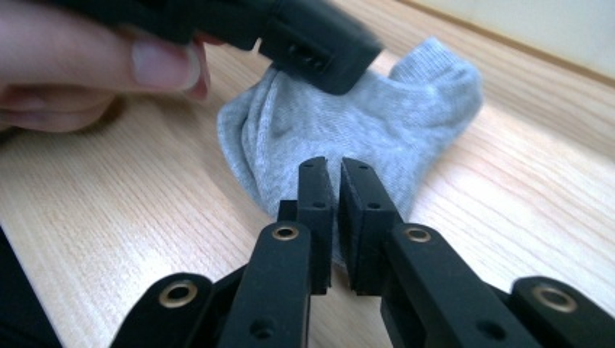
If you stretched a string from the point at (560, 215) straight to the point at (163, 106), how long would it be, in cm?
17.4
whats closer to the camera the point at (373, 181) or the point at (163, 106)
point at (373, 181)
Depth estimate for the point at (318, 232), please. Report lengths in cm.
7.3
